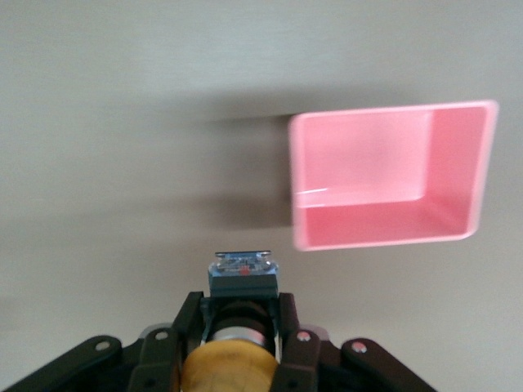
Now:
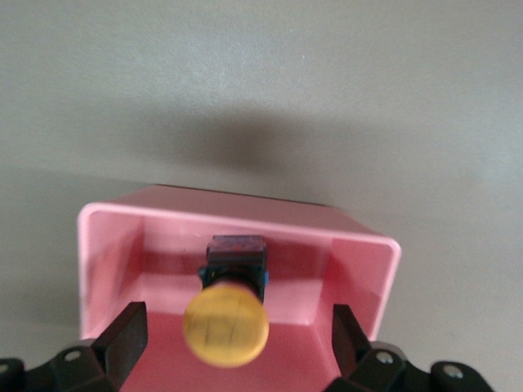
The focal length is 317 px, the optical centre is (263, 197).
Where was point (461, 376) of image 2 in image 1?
on the gripper
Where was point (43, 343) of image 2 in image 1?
[233, 244]
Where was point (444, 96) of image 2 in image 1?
out of view
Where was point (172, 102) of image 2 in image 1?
[301, 51]
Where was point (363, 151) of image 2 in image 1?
[442, 56]
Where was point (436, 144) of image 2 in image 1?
[501, 37]
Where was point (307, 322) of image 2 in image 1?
[417, 197]
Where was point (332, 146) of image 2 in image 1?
[418, 57]
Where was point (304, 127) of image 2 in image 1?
[396, 48]
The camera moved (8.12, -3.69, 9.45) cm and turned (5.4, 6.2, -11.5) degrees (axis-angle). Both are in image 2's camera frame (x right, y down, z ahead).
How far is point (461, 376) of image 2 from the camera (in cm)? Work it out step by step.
In image 1: it moves with the camera, so can't triangulate
Depth ≈ 9.3 cm
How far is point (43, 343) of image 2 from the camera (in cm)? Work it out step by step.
In image 1: (233, 244)
Lens distortion: small
With the camera's turn undone = (233, 244) rotated by (-5.4, -6.2, 11.5) degrees = (185, 265)
Parallax in x = 185 − 43 = 142 px
Pixels from centre = 185 − 263 = -78 px
Depth = (focal length × move right − pixels from centre × move ahead) / parallax = (317 × 8.12 − (-78) × 9.45) / 142 = (2574.04 − (-737.1)) / 142 = 3311.14 / 142 = 23.3 cm
